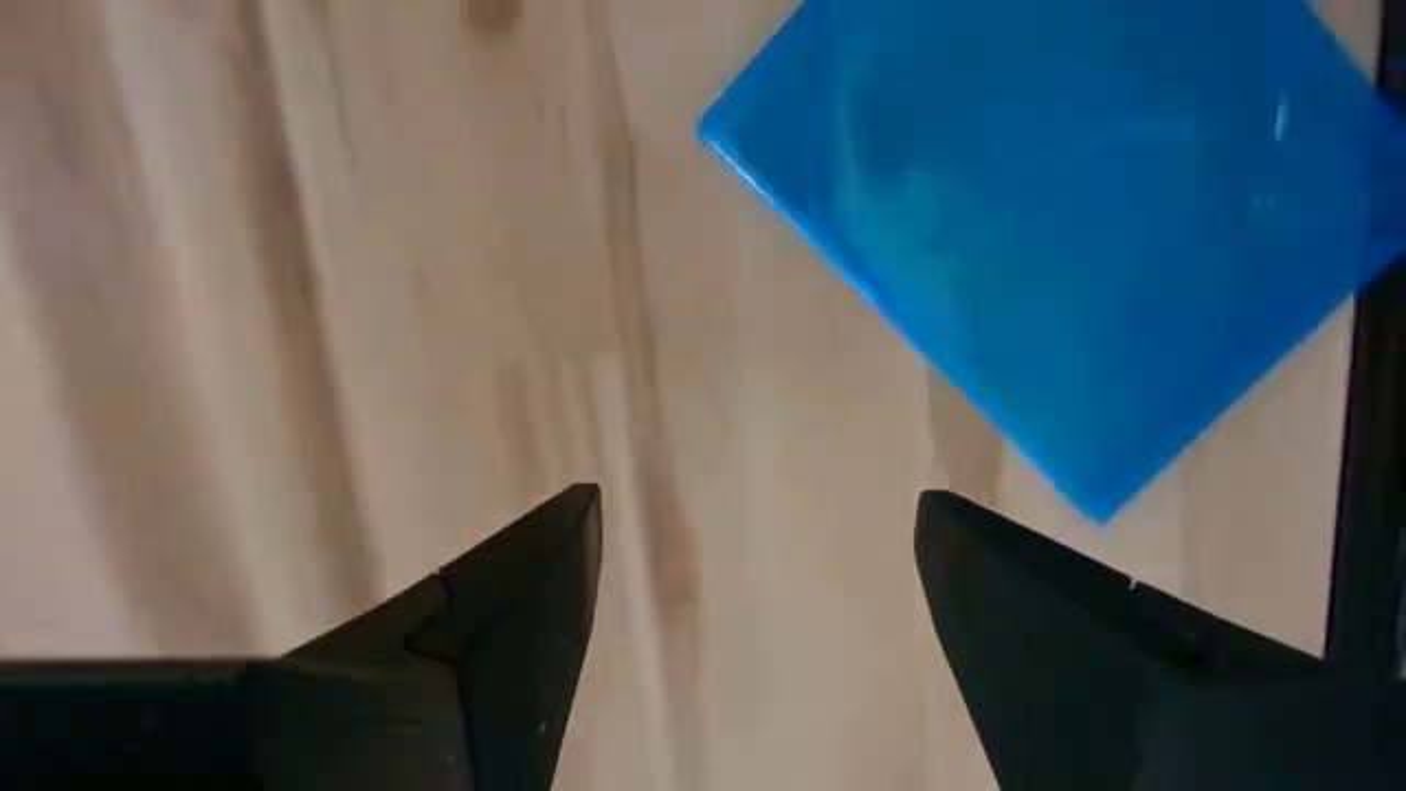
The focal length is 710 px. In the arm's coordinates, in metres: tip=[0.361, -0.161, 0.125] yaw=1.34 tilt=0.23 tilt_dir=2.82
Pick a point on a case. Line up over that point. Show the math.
Case: pixel (1055, 220)
Where the gripper would land: (733, 414)
Error right in the image ≈ 0.101 m
Error up in the image ≈ 0.062 m
Image right, in the arm's axes = (cos(yaw), sin(yaw)) = (cos(1.34), sin(1.34)) = (0.229, 0.973)
Image up, in the arm's axes = (-sin(yaw), cos(yaw)) = (-0.973, 0.229)
Move = error right × image right + error up × image up = 0.101 × (0.229, 0.973) + 0.062 × (-0.973, 0.229) = (-0.037, 0.112) m
Target = tip + move = (0.361, -0.161) + (-0.037, 0.112) = (0.324, -0.049) m
Length of the move = √((-0.037)² + 0.112²) = 0.118 m
Lined up already (within 0.02 m)? 0.118 ≥ 0.02, so no
